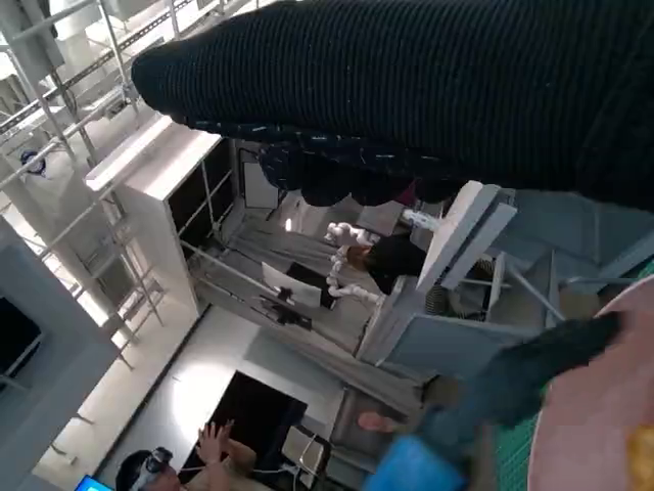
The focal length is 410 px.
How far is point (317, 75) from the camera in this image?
0.219 ft

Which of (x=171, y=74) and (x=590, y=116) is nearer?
(x=590, y=116)

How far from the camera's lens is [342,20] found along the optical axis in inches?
2.59

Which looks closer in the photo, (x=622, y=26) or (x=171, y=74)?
(x=622, y=26)

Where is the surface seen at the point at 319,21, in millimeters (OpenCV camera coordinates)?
(-1, -36, 67)

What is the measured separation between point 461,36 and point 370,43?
14 mm

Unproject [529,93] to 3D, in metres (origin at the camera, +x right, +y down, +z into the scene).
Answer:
(0.029, -0.021, 0.058)

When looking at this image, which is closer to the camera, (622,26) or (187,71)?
(622,26)

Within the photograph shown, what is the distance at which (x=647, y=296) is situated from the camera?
10.57 inches

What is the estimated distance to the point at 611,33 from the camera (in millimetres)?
53

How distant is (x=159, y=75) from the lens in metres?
0.080

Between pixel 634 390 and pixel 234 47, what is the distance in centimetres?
34.5

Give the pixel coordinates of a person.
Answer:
(240, 470)

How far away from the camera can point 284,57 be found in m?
0.068

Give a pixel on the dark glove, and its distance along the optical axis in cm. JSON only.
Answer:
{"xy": [429, 92], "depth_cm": 6.3}

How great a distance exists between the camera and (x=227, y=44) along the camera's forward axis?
0.073 metres

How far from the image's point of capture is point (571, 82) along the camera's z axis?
0.184ft
